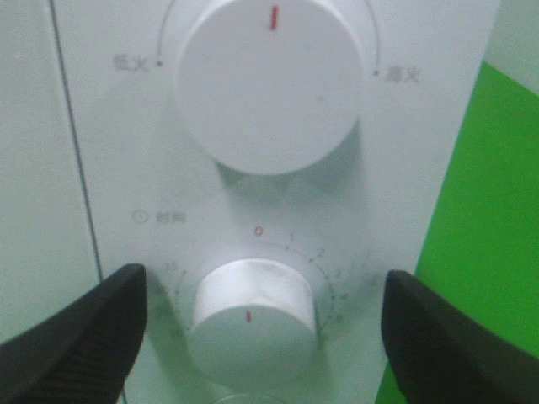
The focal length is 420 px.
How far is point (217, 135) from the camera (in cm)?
8.5
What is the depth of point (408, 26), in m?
0.09
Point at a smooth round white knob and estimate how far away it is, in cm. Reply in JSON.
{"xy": [253, 332], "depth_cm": 11.5}
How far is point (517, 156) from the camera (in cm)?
46.6
